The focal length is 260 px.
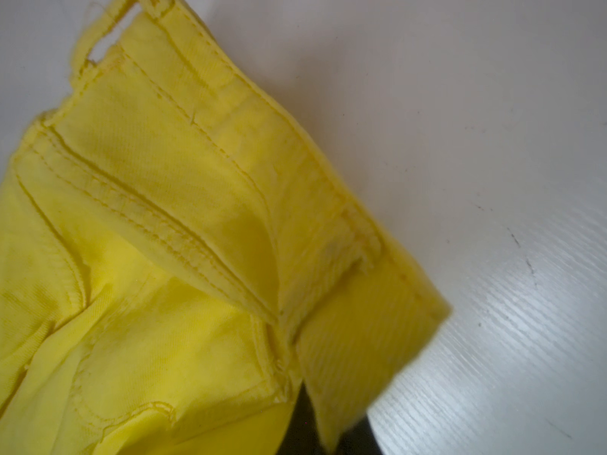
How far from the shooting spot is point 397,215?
0.445 ft

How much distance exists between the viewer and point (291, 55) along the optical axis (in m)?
0.157

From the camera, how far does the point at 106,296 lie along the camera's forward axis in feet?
0.624

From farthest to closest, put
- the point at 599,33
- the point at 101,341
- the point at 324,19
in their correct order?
the point at 101,341 → the point at 324,19 → the point at 599,33

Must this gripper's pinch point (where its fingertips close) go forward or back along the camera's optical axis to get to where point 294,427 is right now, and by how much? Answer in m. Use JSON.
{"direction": "back", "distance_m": 0.033}

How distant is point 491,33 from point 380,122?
0.211ft

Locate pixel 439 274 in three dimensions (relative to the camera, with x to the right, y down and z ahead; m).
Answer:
(0.072, 0.023, 0.127)

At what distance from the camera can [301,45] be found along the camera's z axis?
0.508 feet

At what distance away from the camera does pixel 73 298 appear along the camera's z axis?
0.195m

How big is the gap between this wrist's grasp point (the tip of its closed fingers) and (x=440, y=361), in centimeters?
7.4

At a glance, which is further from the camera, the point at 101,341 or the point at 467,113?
the point at 101,341

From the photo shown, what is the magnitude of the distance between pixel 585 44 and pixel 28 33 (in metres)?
0.455

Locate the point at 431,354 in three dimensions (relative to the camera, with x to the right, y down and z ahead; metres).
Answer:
(0.068, 0.063, 0.130)

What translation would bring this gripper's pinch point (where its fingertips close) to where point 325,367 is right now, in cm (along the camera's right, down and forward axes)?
(-0.1, -0.6, -1.2)

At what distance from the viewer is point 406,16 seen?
0.430 ft

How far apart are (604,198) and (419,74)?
10.0cm

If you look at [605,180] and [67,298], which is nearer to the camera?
[605,180]

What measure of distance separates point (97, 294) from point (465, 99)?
25.8cm

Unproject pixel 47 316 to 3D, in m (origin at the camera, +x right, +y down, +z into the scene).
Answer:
(-0.179, 0.059, 0.201)

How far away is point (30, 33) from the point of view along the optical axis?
0.281 meters

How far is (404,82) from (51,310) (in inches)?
10.73

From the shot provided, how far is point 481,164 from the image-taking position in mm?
118

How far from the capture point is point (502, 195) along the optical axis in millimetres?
115

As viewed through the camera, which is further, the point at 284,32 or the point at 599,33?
the point at 284,32

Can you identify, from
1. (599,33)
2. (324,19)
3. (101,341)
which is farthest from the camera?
(101,341)

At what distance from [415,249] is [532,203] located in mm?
57

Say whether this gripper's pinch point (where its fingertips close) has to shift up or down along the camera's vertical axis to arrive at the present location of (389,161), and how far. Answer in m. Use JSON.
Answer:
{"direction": "up", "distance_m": 0.082}
